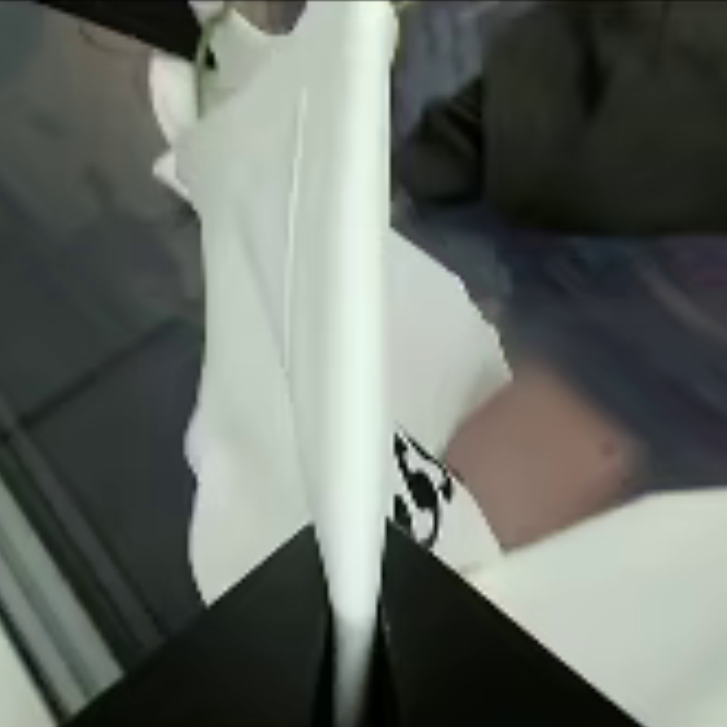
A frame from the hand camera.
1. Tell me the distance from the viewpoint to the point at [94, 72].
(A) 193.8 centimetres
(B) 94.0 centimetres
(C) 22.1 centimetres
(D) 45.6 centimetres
(B) 94.0 centimetres
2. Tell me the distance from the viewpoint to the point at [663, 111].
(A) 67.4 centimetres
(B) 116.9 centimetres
(A) 67.4 centimetres
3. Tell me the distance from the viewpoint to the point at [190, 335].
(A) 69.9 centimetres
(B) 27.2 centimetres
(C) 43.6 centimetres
(A) 69.9 centimetres
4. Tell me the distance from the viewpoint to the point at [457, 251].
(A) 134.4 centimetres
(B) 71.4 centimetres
(B) 71.4 centimetres
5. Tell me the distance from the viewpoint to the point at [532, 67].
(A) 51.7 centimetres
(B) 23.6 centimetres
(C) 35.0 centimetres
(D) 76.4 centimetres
(D) 76.4 centimetres
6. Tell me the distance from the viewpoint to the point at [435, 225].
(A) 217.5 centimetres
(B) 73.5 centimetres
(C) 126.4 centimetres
(B) 73.5 centimetres
